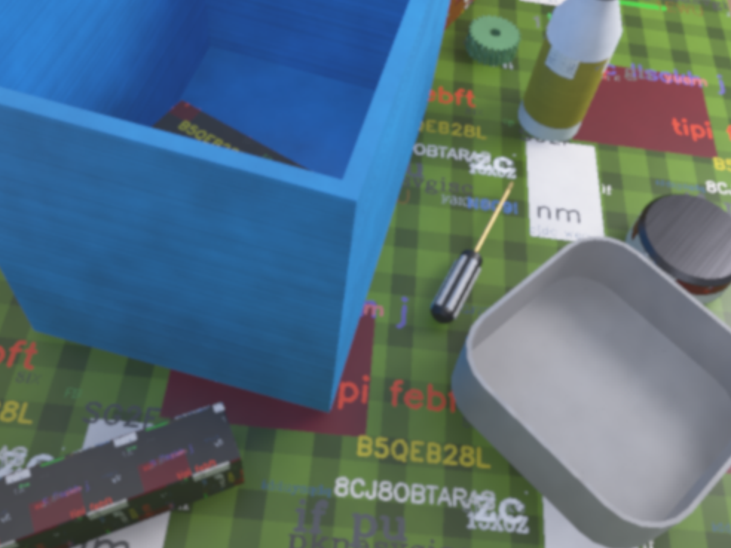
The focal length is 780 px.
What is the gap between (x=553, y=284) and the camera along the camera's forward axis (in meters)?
0.572

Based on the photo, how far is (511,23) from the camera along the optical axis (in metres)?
0.707

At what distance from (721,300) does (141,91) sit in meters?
0.454

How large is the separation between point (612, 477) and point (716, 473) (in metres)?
0.065

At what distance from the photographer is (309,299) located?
0.395m

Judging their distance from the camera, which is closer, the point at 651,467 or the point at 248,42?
the point at 651,467

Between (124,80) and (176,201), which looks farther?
(124,80)

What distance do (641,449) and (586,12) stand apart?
31.1cm

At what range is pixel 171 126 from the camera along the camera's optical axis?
1.684 ft

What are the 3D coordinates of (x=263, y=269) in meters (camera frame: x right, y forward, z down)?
(-0.050, 0.383, -0.002)

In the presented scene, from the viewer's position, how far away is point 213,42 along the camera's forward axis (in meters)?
0.670

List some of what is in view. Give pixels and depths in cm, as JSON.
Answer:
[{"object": "can", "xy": [691, 244], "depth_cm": 56.4}, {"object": "bin", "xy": [612, 391], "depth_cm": 52.8}, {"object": "bottle", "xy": [574, 54], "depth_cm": 58.0}, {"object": "gear", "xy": [492, 40], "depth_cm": 69.1}]

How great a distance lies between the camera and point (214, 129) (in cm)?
51.5

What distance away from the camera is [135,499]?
425 mm

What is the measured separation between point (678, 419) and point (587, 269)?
0.123 metres

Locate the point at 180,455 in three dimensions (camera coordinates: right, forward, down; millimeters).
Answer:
(-102, 436, 101)

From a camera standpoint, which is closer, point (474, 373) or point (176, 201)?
point (176, 201)

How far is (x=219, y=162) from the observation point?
1.067 feet
